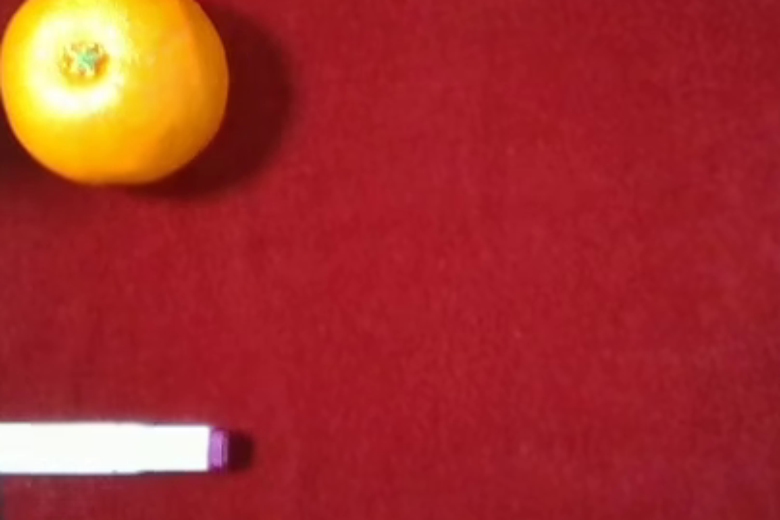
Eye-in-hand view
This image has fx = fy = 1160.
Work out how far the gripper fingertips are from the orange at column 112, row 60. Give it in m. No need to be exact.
Approx. 0.28 metres.

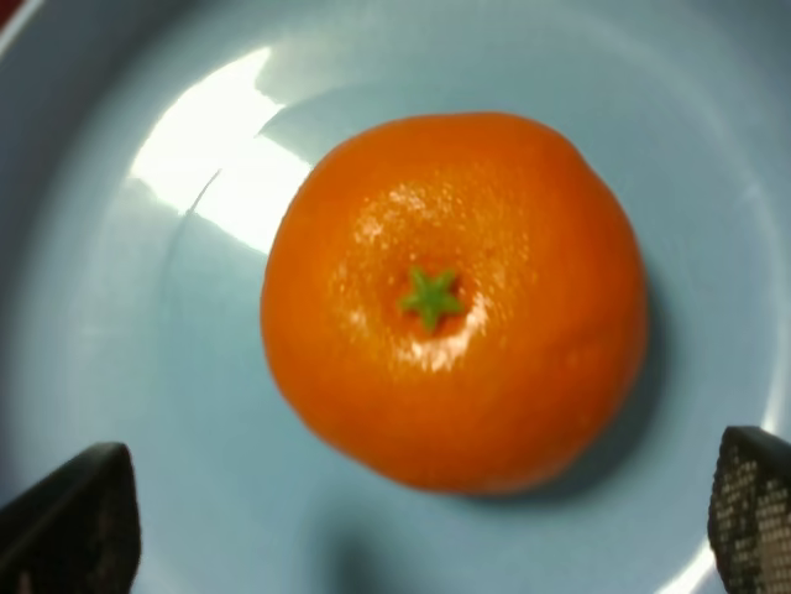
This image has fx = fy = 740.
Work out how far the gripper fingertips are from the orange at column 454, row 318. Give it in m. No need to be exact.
Approx. 0.03 metres.

